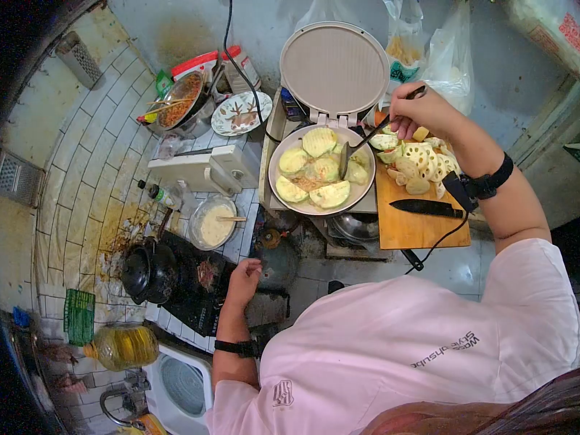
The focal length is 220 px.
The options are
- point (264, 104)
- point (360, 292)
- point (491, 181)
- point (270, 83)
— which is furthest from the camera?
point (270, 83)

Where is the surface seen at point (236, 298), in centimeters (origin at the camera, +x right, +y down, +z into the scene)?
(-12.3, 17.6, 46.4)

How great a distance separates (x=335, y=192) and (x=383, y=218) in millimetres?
139

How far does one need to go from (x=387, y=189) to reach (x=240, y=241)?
0.539 meters

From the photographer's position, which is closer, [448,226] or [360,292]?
[360,292]

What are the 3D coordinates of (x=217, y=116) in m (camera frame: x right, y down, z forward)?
(-0.239, -0.317, 0.630)

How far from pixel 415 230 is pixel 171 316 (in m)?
0.971

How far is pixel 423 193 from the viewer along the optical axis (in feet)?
1.647

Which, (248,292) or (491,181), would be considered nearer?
(491,181)

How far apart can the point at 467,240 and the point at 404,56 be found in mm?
504

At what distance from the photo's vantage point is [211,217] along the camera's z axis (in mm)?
823

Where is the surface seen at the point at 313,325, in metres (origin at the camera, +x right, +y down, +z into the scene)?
(0.034, 0.177, 0.337)

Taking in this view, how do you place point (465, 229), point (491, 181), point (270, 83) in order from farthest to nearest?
point (270, 83) > point (465, 229) > point (491, 181)

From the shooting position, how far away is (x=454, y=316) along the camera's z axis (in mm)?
204

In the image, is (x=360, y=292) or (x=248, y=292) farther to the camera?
(x=248, y=292)

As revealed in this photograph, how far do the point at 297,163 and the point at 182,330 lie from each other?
0.781 meters

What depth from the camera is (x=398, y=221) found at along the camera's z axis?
0.505 metres

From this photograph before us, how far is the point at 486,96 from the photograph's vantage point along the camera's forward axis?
45.2 centimetres

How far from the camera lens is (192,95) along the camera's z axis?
0.625m

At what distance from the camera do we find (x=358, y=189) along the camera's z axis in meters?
0.530

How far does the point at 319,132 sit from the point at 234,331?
1.776ft

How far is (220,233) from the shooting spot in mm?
812

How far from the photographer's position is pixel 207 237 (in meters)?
0.822
